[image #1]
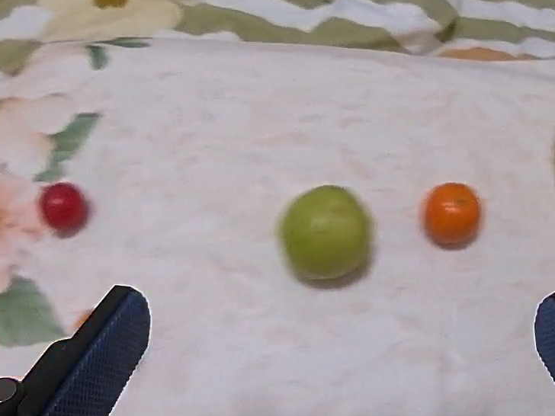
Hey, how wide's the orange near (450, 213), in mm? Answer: 36 millimetres
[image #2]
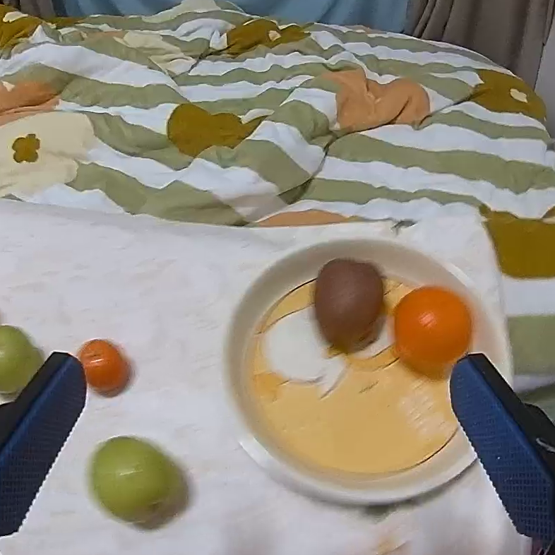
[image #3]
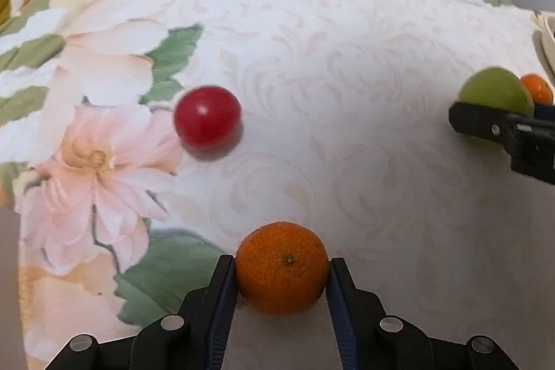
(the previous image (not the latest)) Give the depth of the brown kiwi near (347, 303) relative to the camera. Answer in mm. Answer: 286 millimetres
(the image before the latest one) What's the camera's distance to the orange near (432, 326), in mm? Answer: 264 millimetres
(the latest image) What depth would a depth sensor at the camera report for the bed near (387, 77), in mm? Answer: 186 millimetres
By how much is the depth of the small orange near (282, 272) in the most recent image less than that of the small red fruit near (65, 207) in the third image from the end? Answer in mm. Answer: 160 millimetres
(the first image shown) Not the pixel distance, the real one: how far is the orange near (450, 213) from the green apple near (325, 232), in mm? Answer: 77 millimetres
